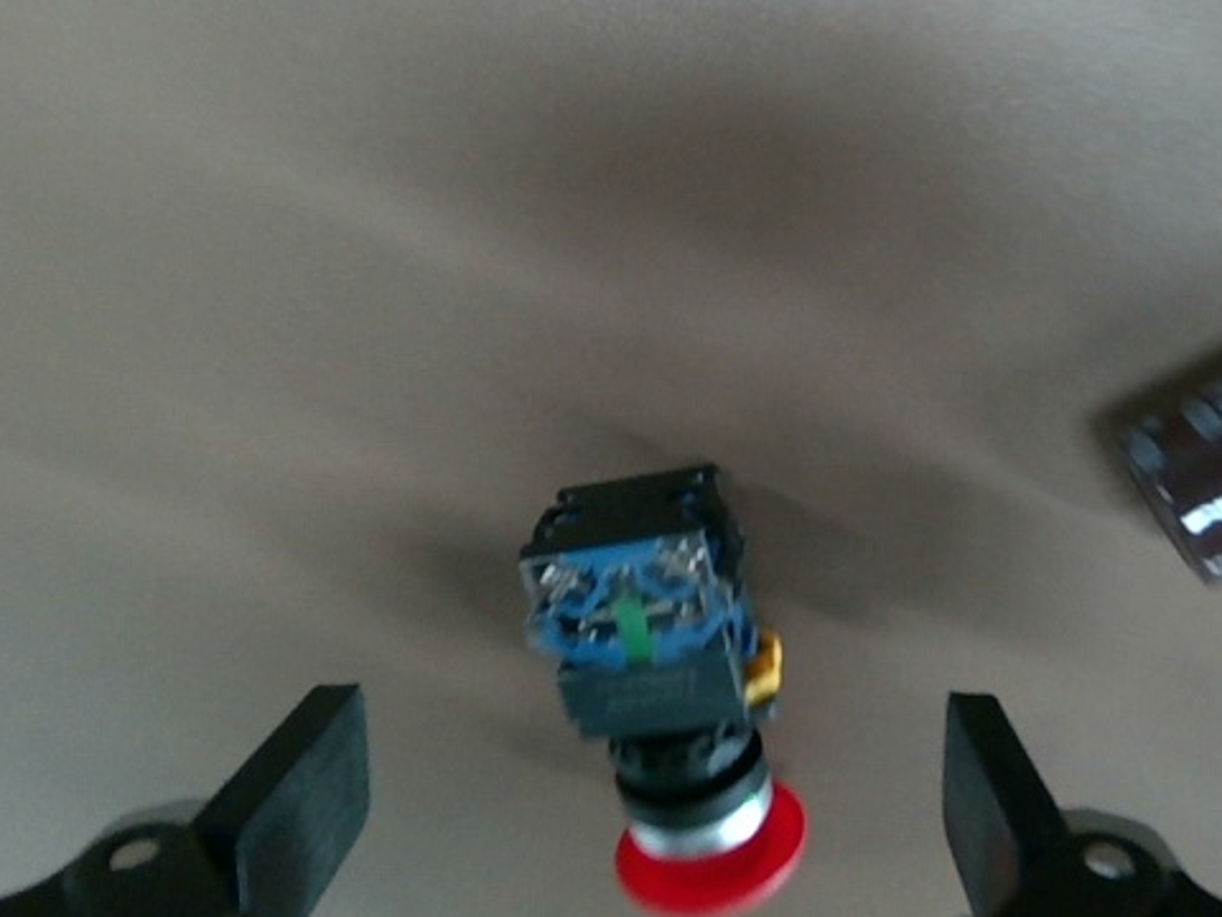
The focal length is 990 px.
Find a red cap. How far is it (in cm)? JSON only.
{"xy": [709, 887], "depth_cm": 18.5}
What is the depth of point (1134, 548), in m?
0.191
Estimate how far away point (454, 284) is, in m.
0.185
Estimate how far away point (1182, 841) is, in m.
0.212
